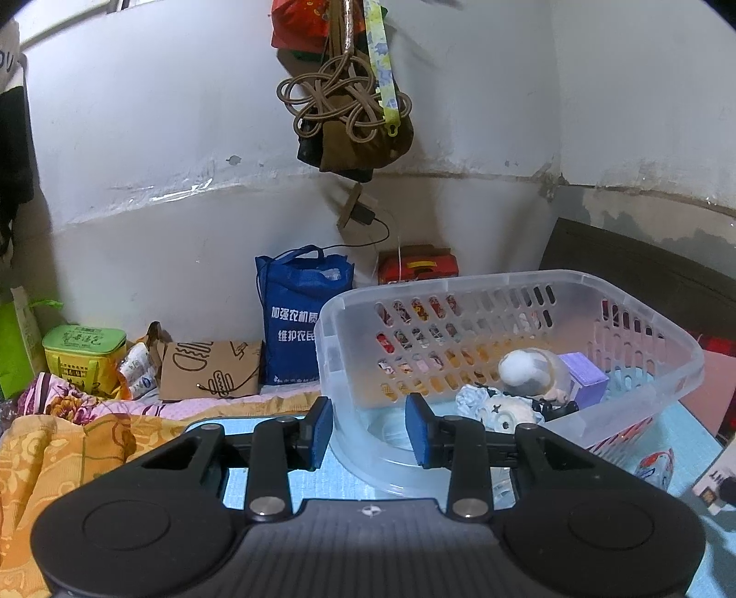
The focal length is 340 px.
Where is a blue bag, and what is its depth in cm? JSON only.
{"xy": [295, 287], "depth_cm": 85.4}
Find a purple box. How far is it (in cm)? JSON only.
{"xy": [589, 381], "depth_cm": 23.5}
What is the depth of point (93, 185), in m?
0.663
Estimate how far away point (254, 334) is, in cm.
99.0
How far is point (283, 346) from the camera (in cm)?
89.3
